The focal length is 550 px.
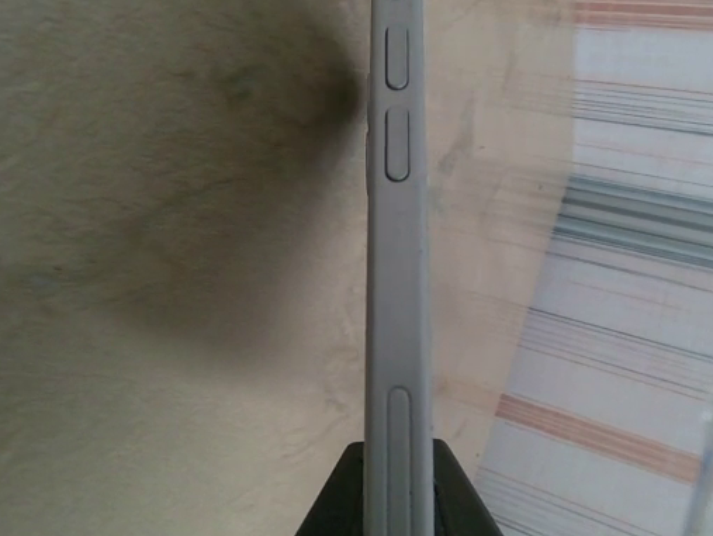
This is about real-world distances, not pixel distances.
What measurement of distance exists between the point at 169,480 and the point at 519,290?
0.413 m

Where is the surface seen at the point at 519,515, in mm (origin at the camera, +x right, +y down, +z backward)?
(176, 266, -573)

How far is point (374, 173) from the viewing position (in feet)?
0.268

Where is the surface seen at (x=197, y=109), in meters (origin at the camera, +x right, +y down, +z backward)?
(-0.029, -0.029, -0.101)

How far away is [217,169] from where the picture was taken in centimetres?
10.9

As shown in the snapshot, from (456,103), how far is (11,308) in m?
0.183

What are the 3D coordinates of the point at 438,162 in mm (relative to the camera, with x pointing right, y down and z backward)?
(33, -42, -220)

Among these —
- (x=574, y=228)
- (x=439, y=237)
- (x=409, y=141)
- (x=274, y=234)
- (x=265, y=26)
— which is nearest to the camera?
(x=409, y=141)

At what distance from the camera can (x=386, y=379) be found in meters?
0.073

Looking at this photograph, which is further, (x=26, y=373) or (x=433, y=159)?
(x=433, y=159)

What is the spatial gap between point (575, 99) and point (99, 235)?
0.501m

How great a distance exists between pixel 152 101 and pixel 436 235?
16.5 cm

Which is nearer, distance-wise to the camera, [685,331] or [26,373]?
[26,373]

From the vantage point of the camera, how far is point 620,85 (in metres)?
0.461

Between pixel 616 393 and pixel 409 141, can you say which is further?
pixel 616 393

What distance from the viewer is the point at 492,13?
9.20 inches

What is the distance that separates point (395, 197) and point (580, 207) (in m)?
0.621

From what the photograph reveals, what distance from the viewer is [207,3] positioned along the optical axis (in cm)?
9.7

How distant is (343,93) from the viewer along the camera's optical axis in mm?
143

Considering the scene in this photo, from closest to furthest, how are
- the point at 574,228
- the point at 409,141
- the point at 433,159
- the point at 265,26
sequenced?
the point at 409,141 → the point at 265,26 → the point at 433,159 → the point at 574,228

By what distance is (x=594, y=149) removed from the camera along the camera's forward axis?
0.562 meters

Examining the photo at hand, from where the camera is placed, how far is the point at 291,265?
142 millimetres
